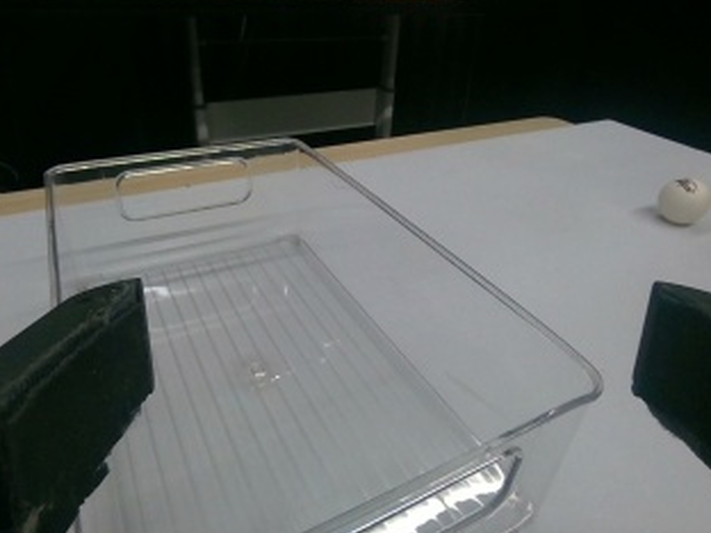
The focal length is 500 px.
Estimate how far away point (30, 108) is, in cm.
133.4
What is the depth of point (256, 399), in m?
0.25
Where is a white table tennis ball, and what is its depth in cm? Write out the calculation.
Position in the image: (684, 199)
Edge pixels: (685, 178), (685, 224)
Span in the image = 224 - 178 = 46 px
True span ~ 3.9 cm
Distance from the camera = focal length * true span / span in the image = 500 * 3.9 / 46 = 42.4 cm
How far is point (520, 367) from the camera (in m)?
0.20
